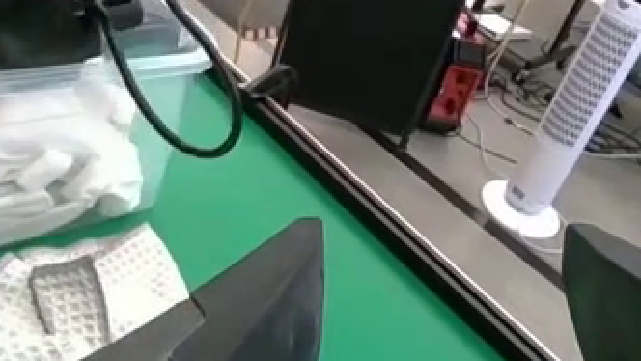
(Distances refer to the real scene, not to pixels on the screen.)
- what is distance between the spot at pixel (97,311) and the spot at pixel (76,134)
- Approx. 0.12 m.
- Tell me the distance from the viewpoint to the spot at pixel (572,336).
- Approx. 1.75 m.
- Depth reading at the spot at pixel (609,6)?
- Approx. 1.72 m.
- Camera distance of the spot at pixel (365,342)?
- Approx. 0.47 m.
- The spot at pixel (76,134) is how far from the camera?
- Approx. 0.44 m.
- In this picture, how far from the camera is the spot at pixel (97,311)?
- Approx. 0.38 m.
- distance from camera to the spot at pixel (250,53)?
- Approx. 2.54 m.
